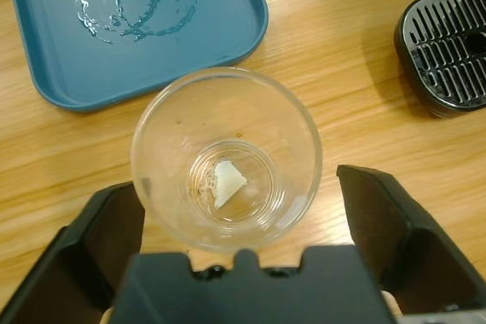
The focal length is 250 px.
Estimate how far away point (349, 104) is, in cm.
18.4
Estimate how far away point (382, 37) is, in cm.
18.9
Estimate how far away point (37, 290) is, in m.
0.061
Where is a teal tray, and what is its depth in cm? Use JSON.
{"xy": [71, 72], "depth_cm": 18.2}
